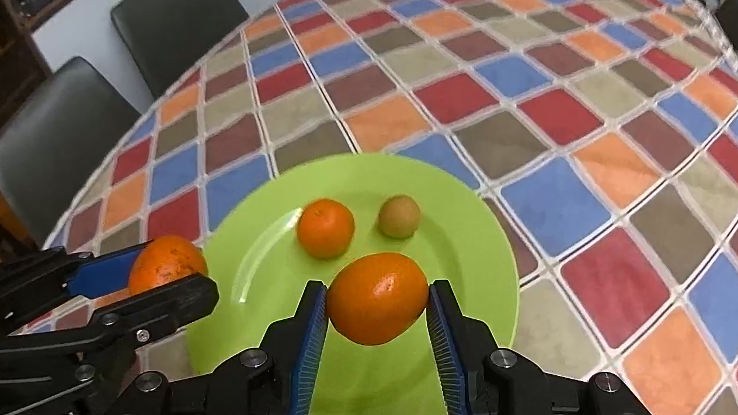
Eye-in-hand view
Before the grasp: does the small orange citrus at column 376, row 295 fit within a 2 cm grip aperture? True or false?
False.
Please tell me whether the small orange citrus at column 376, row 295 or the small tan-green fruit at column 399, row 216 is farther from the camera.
The small tan-green fruit.
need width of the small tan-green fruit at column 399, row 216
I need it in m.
0.028 m.
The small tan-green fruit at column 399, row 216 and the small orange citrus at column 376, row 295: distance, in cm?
12.1 cm.
